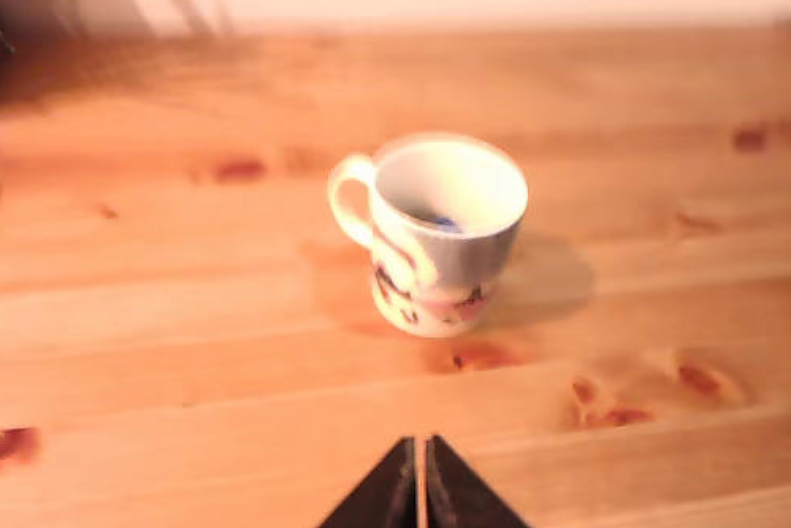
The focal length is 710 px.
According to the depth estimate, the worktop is 37.1 centimeters from the camera.
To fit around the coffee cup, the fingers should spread 8.8 centimeters.
